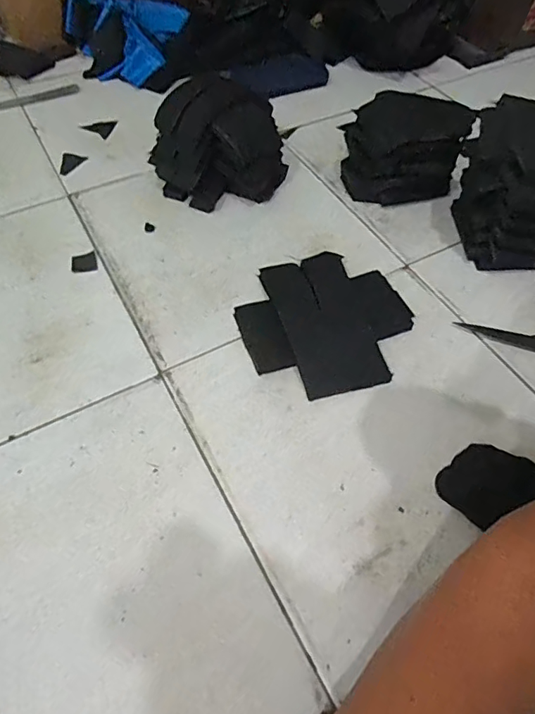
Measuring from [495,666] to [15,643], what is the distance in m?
0.41

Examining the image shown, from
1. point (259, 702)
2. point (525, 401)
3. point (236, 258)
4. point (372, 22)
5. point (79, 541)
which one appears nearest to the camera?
point (259, 702)

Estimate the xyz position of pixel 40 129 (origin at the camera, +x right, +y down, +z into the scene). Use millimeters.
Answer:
(-416, -416, 870)

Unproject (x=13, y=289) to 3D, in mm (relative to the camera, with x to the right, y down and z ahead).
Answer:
(-356, -94, 666)

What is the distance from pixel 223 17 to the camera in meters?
1.08

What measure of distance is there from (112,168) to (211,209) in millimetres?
200

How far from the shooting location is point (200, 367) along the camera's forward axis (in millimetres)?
600

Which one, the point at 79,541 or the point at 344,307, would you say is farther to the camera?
the point at 344,307

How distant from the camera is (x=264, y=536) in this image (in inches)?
19.25

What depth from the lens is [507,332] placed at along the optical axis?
634 mm

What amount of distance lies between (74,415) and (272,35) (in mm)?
921

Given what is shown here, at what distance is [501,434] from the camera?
1.822 feet

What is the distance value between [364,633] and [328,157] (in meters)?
0.75

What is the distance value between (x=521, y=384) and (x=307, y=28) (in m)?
0.91

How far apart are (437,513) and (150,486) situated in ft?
1.01

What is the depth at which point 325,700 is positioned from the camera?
41.5 cm

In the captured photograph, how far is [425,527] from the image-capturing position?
49.9 cm

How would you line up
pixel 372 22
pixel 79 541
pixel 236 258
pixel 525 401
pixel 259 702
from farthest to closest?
1. pixel 372 22
2. pixel 236 258
3. pixel 525 401
4. pixel 79 541
5. pixel 259 702

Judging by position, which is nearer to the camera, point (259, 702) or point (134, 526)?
point (259, 702)

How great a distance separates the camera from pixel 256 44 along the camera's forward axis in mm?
1023

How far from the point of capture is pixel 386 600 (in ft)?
1.51

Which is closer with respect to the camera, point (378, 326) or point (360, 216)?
point (378, 326)

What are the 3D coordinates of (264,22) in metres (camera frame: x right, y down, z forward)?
(-0.007, -0.728, 1.031)
